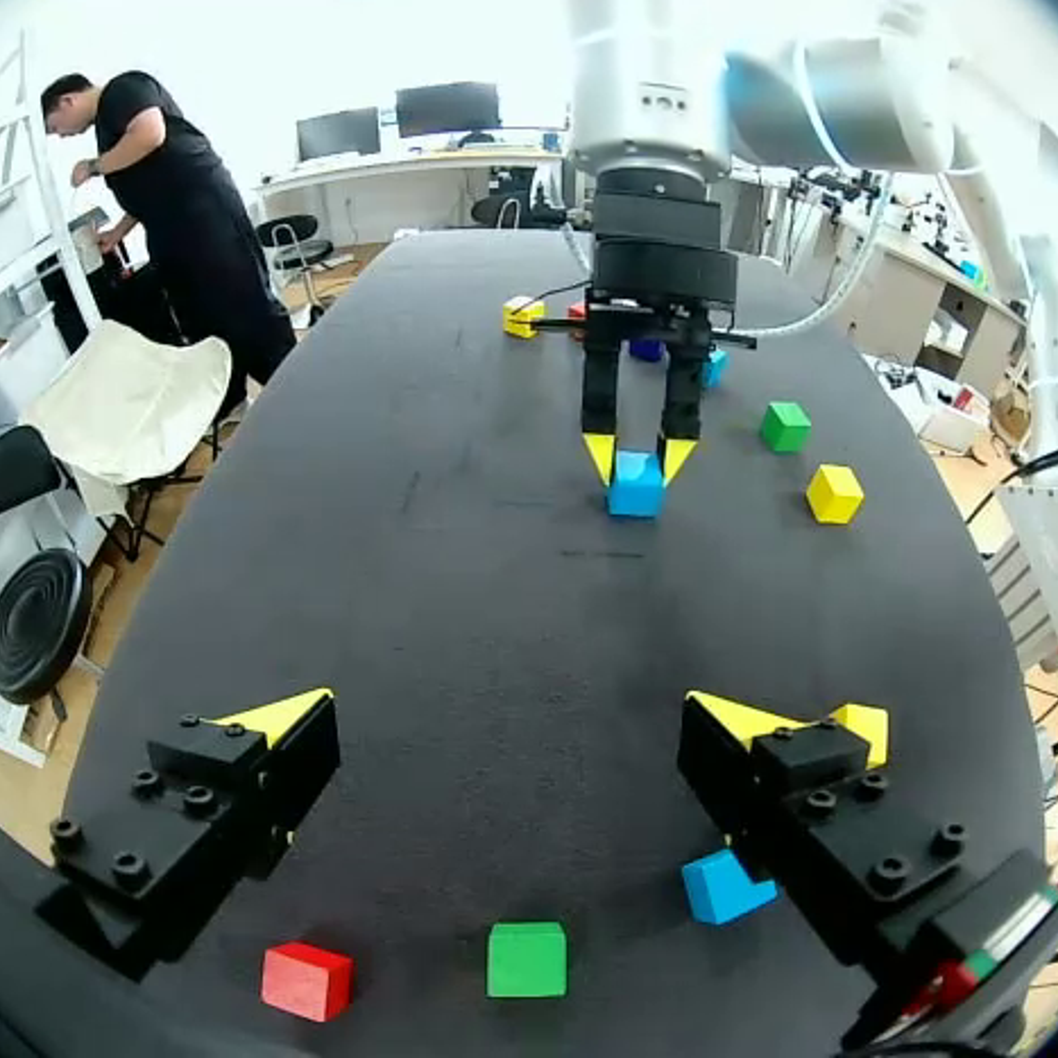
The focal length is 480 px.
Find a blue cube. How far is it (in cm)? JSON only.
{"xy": [637, 485], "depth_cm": 28.2}
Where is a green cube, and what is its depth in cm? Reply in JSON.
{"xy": [785, 424], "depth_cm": 32.2}
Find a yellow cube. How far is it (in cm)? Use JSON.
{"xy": [834, 492], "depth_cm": 27.5}
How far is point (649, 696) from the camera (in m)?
0.23
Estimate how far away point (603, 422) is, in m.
0.28
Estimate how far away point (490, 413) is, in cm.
37.5
